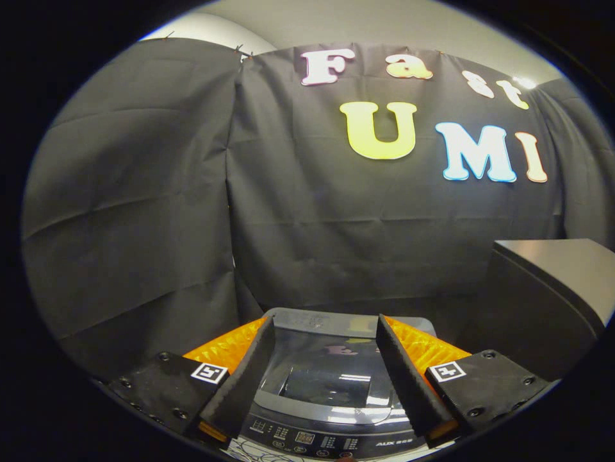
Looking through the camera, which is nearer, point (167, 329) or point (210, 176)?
point (167, 329)

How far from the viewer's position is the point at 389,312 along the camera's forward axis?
0.82m

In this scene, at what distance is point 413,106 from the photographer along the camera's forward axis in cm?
66.3

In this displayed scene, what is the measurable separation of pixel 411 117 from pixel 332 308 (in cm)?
101.7

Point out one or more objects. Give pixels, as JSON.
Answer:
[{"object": "washer", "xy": [323, 443]}]

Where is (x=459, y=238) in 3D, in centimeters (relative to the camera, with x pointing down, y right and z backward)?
(2.8, 61.5, -69.6)

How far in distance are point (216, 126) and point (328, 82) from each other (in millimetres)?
537

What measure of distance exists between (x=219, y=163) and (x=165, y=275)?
499 mm

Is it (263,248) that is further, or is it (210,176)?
(263,248)

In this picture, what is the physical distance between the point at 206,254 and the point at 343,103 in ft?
2.88

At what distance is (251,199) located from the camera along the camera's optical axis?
78.5 cm

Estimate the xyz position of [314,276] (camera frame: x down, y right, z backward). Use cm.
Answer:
(21.4, 2.8, -85.0)

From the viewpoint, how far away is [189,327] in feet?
1.87

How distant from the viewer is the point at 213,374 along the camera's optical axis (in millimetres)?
63

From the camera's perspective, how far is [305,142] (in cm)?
77.7

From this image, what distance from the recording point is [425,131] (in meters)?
0.68

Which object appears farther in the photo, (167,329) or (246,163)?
(246,163)

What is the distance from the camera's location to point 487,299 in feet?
0.75
